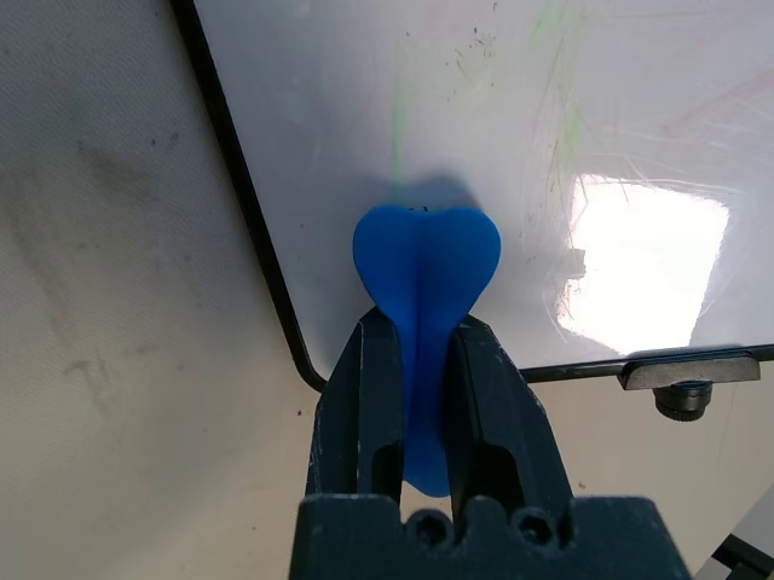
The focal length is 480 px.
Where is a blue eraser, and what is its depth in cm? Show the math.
Pixel: (423, 272)
Edge pixels: (422, 490), (428, 210)
Apparent size = sqrt((428 - 422)^2 + (490 - 210)^2) = 280 px
Physical size ≈ 6.6 cm
Depth = focal length * physical size / apparent size = 480 * 6.6 / 280 = 11.3 cm
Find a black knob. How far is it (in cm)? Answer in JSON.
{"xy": [683, 393], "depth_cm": 12.6}
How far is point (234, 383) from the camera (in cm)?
12.8
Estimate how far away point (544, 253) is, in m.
0.114
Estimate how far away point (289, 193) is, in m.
0.113
